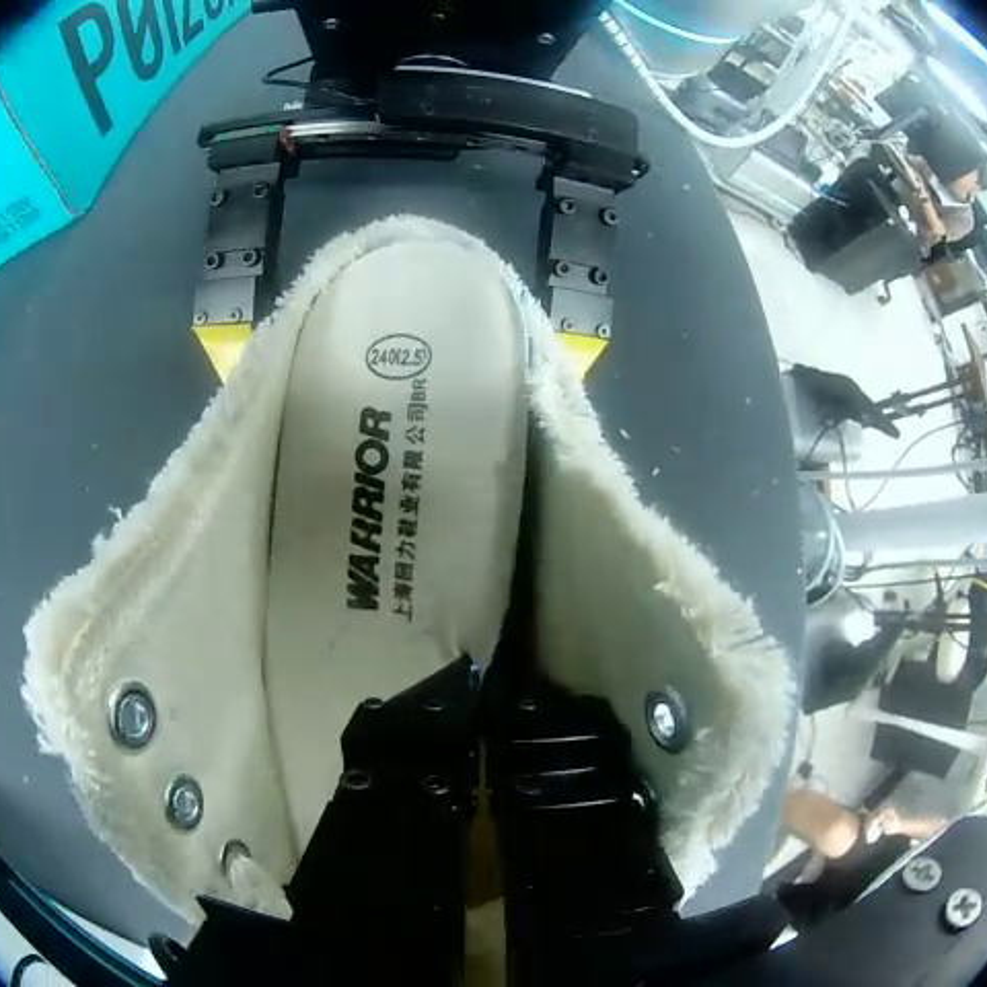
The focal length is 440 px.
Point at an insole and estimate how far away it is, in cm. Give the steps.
Position in the image: (399, 467)
Edge pixels: (272, 534), (512, 556)
Span in the image = √((512 - 272)² + (556 - 534)²) = 241 px
True span ≈ 5.9 cm
Depth = focal length · true span / span in the image = 440 · 5.9 / 241 = 10.8 cm
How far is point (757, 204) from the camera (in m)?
1.179
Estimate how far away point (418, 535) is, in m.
0.102
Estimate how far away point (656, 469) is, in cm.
15.8
